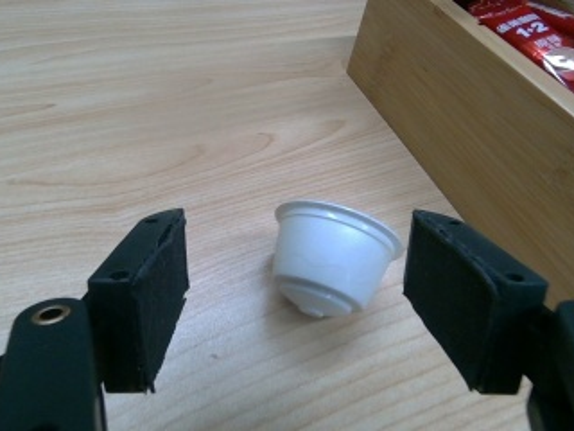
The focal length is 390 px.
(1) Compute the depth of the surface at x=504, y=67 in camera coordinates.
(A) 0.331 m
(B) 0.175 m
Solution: B
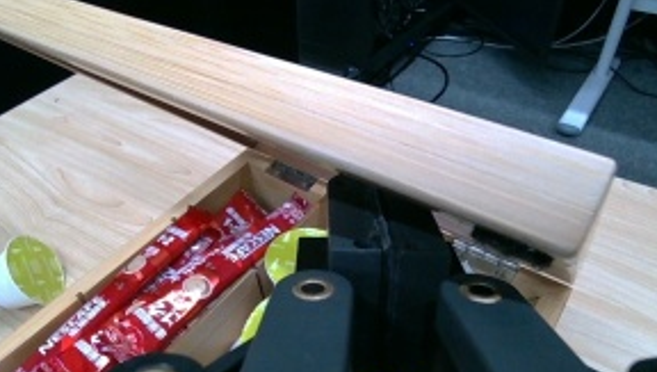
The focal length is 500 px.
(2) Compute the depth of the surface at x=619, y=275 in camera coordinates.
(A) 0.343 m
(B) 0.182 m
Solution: A
